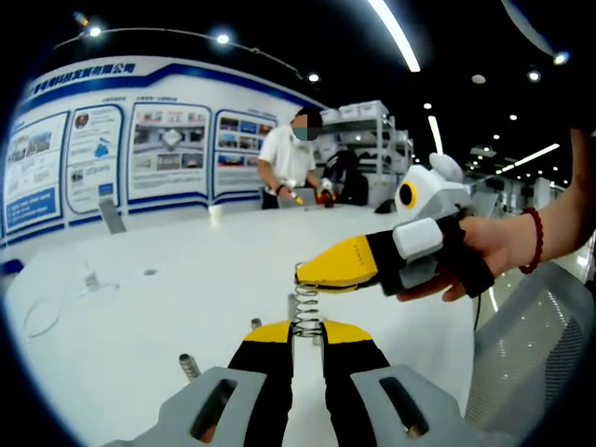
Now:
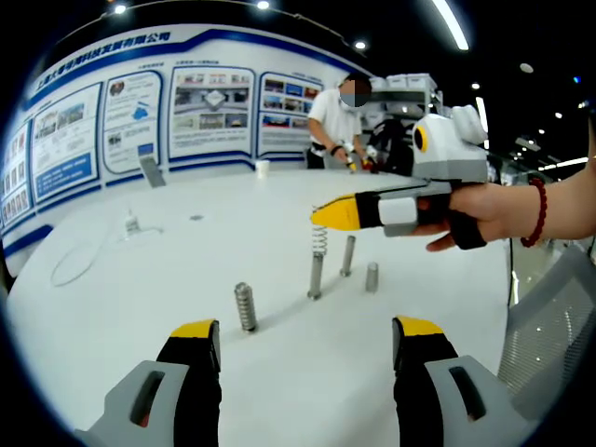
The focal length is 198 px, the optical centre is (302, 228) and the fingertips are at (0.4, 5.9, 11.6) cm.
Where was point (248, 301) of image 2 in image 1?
[192, 369]
